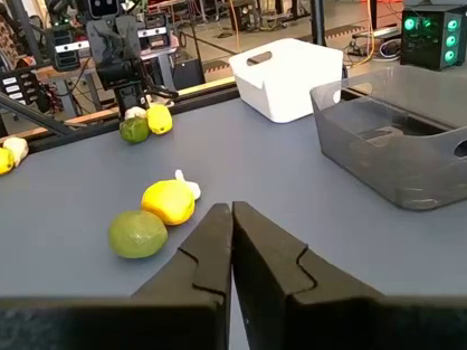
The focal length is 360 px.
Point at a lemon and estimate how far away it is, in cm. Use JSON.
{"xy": [158, 120], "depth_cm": 65.3}
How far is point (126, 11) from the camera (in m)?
0.57
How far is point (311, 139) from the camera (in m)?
0.53
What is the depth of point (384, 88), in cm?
49.2
